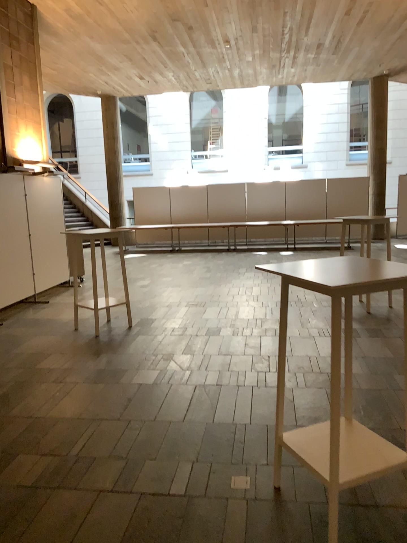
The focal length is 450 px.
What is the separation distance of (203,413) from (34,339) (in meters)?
2.59

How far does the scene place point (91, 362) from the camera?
428 cm

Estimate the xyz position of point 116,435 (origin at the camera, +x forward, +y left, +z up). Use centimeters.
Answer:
(296, 56, -111)

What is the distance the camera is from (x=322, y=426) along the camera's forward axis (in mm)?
2496

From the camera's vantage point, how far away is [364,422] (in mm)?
3014

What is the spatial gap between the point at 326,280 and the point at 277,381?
60cm

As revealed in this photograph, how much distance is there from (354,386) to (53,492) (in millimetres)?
2289

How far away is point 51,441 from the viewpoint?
2.90 metres

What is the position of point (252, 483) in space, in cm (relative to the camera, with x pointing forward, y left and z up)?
(241, -26, -116)

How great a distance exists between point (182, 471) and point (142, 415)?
2.44ft

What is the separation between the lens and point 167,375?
392cm

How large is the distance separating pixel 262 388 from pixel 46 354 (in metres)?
2.24

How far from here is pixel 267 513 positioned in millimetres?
2191

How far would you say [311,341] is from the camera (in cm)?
462

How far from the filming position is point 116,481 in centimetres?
247

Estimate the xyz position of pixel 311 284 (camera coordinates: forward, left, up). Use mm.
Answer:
(2002, -482, -83)

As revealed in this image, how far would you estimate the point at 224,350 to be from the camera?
177 inches

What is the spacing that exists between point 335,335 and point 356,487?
0.91m
